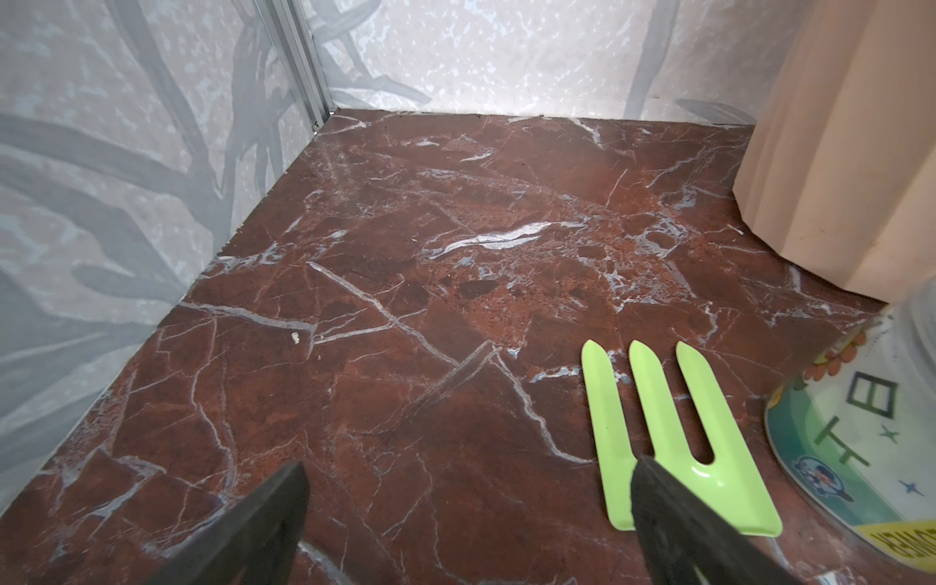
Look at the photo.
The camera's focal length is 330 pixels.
Straight-line distance, gripper fingertips to the green garden fork at pixel (658,404), in metres? Tell me briefly. approx 0.124 meters
